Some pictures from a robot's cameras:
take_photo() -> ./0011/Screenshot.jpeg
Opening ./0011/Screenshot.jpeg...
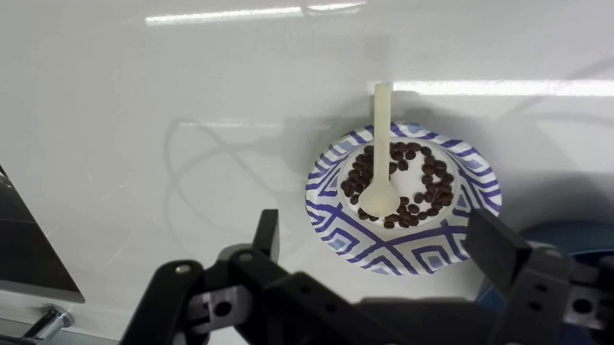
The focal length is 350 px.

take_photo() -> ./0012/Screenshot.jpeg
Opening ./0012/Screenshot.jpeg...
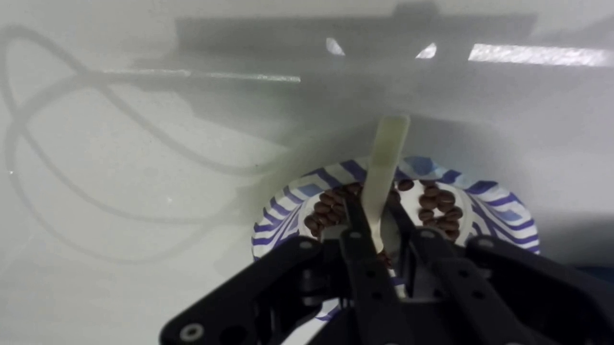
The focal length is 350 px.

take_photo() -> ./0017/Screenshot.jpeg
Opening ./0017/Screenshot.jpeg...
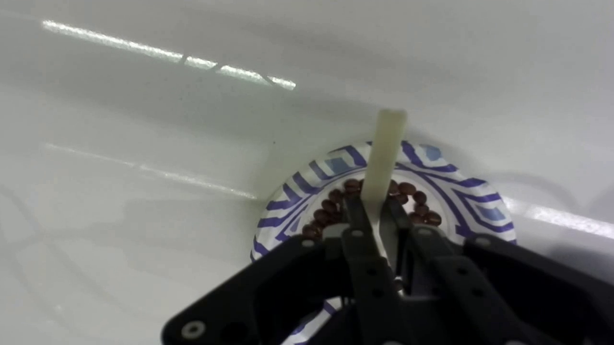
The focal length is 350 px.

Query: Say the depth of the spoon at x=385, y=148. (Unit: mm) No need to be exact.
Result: 150 mm
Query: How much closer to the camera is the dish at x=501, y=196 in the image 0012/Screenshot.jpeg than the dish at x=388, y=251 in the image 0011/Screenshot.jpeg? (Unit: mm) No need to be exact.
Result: 164 mm
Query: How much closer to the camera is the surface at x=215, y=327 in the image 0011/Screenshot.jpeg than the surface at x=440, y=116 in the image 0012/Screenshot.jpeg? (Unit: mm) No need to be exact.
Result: 51 mm
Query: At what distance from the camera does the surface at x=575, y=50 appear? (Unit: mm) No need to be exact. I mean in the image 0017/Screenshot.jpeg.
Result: 195 mm
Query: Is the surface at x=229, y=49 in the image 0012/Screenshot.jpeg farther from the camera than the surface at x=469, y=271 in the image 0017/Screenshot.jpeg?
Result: yes
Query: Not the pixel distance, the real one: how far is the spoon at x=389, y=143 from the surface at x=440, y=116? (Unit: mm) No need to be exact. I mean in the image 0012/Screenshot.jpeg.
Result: 40 mm
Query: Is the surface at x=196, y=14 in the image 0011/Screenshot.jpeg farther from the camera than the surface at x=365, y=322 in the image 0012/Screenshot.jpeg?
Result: yes
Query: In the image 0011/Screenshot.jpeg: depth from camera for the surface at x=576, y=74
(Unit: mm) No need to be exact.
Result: 232 mm
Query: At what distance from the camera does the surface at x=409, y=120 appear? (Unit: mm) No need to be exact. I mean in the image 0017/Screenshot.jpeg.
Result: 209 mm
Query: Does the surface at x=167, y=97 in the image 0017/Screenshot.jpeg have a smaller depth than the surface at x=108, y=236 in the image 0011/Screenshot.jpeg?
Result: yes
